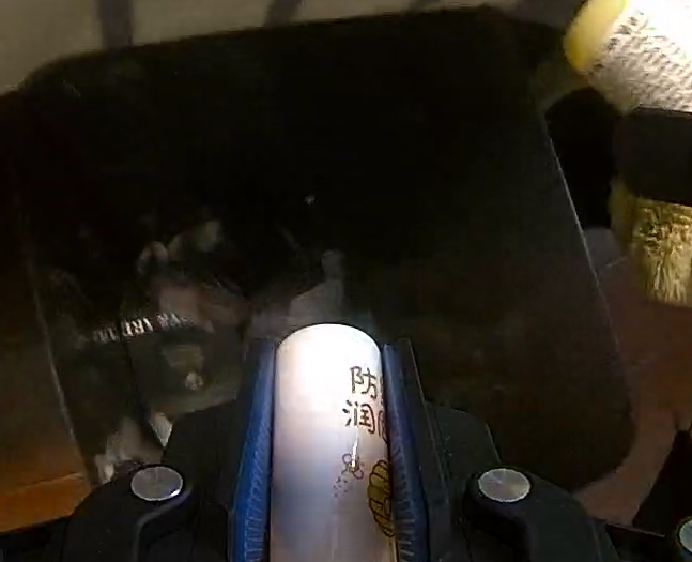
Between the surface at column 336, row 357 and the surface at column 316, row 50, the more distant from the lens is the surface at column 316, row 50.
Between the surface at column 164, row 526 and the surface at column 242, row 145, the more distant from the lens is the surface at column 242, row 145.
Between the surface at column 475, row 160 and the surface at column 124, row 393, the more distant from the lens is the surface at column 475, row 160.
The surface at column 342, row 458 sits 10.0 centimeters from the camera.
